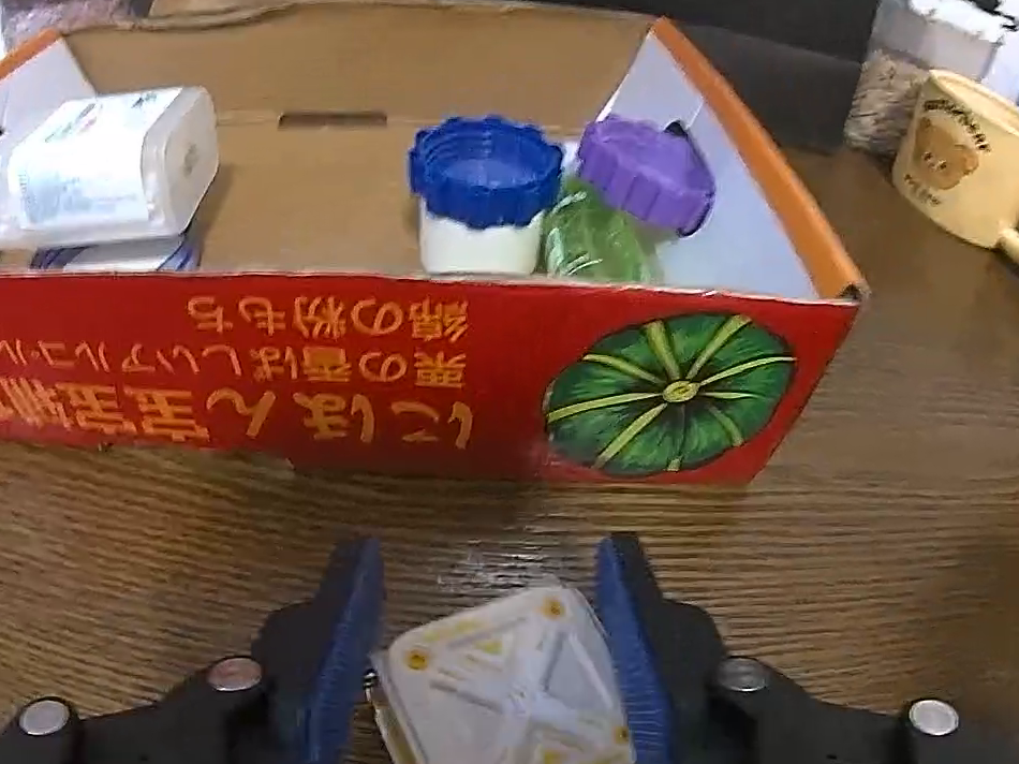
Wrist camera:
[request] Determine the physical width of the blue lid at pixel x=482, y=173. [inches] Answer in JSON.
[reply] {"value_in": 2.0}
[request] When you look at this photo, can you tell me which of the two, the red cardboard box or the purple lid at pixel x=643, y=169, is positioned farther away from the camera that took it? Answer in JSON.
[reply] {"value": "purple lid"}
[request] Checking: how far is the blue lid at pixel x=482, y=173 from my camera right now, in inches? Answer in JSON.
[reply] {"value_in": 8.4}
[request] How far does the purple lid at pixel x=643, y=169 sit from the blue lid at pixel x=482, y=173, in inches? Answer in JSON.
[reply] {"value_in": 2.1}
